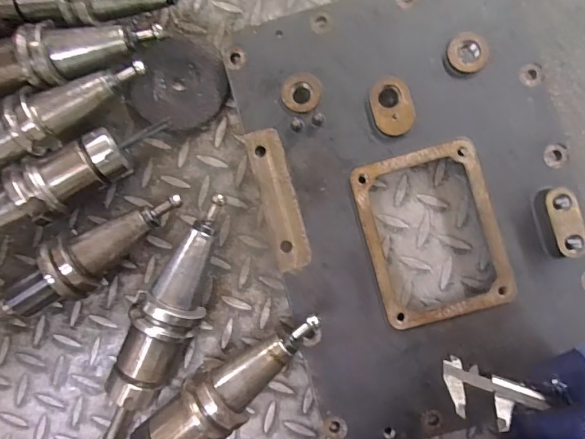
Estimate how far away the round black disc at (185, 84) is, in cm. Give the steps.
Edges: (128, 87), (229, 87)
Real size ≈ 9.7 cm
Size in the image = 229 - 128 = 101 px
Focal length ≈ 450 px
Depth = focal length · real size / size in the image = 450 · 9.7 / 101 = 43.2 cm
